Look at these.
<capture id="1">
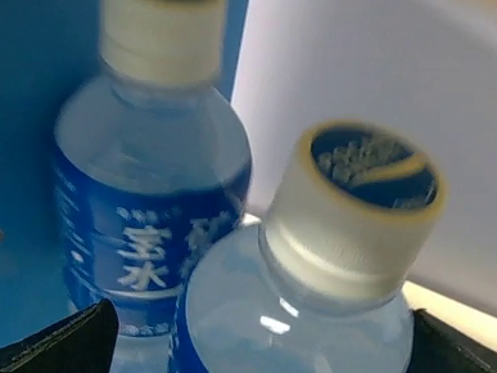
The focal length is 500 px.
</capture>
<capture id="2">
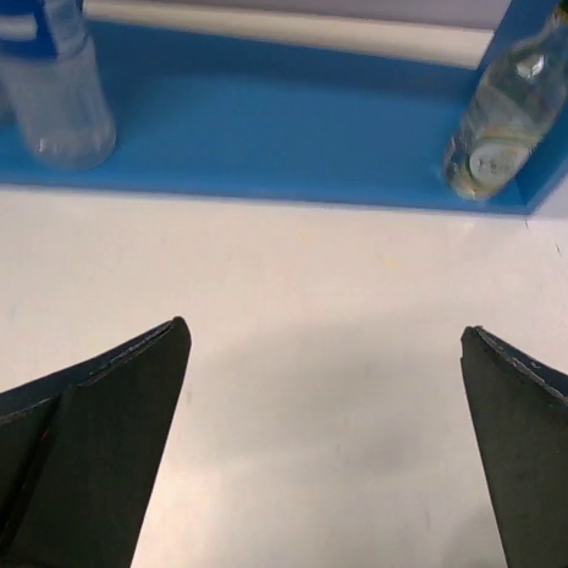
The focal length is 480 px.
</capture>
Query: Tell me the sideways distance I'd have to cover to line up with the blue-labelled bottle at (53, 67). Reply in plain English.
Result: The left/right gap between the gripper fingers and the blue-labelled bottle at (53, 67) measures 17.1 cm to the left.
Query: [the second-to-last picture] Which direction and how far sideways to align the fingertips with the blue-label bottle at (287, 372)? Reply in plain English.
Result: The horizontal offset in the image from the tool tip to the blue-label bottle at (287, 372) is 0.8 cm to the right.
